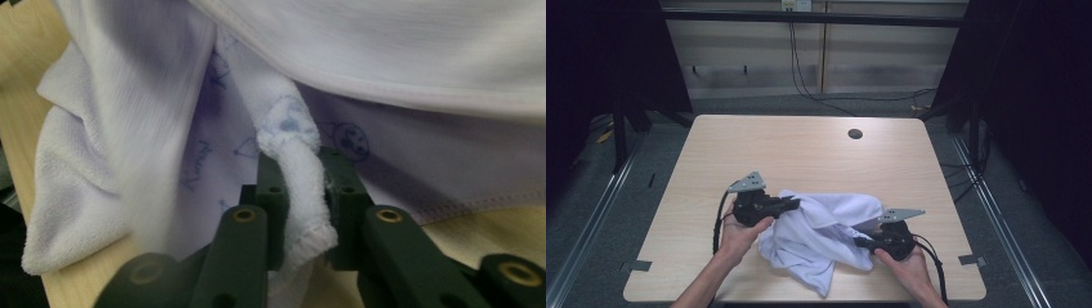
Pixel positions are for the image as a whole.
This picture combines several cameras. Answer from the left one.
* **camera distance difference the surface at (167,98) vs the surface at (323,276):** 2.8 cm
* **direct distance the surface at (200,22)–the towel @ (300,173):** 12.0 cm
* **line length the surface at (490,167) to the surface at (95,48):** 18.5 cm
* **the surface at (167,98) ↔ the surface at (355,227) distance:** 11.8 cm
